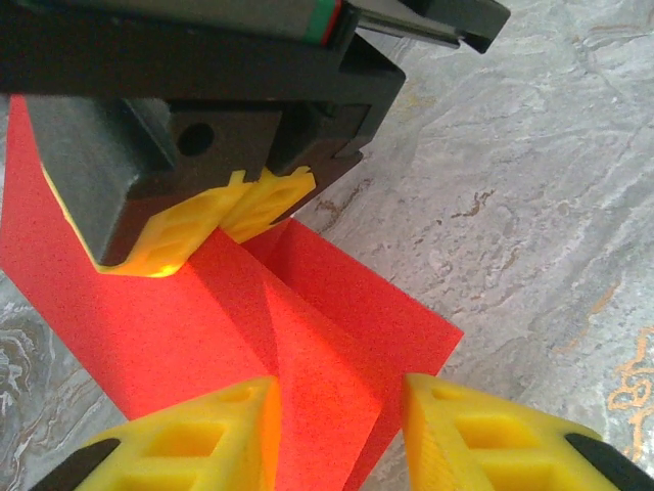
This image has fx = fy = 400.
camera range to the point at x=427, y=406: 7.3 centimetres
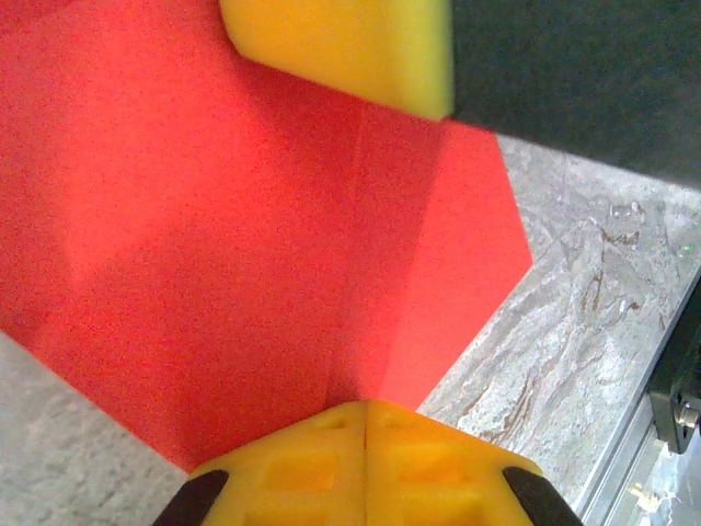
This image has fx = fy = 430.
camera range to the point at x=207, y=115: 6.5 centimetres
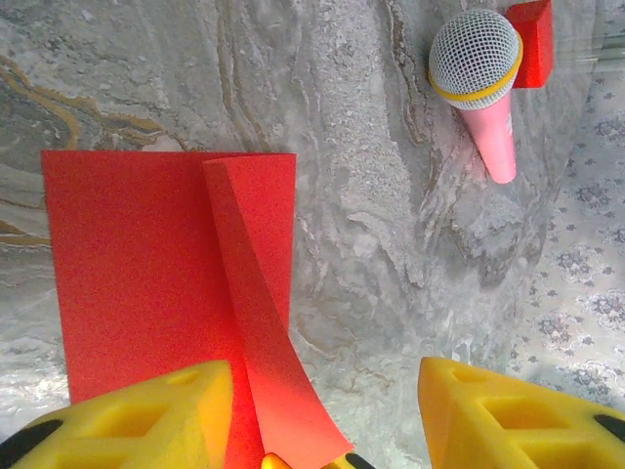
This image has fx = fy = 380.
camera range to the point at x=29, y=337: 11.6 centimetres
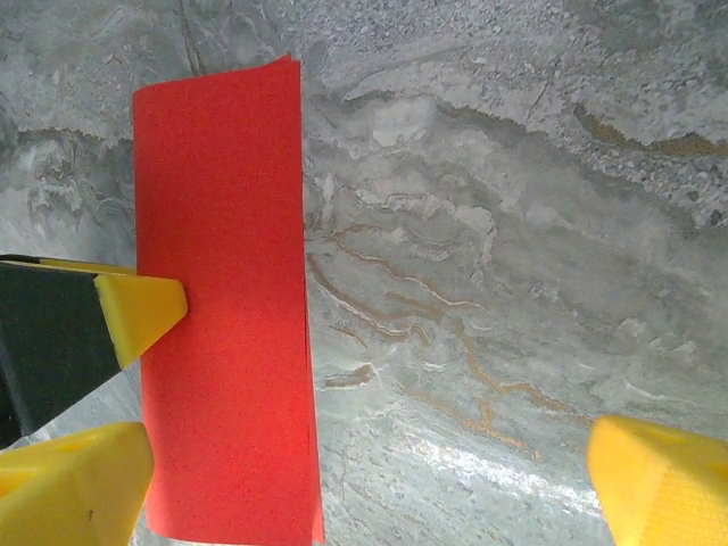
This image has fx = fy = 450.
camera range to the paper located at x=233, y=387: 19.1 centimetres
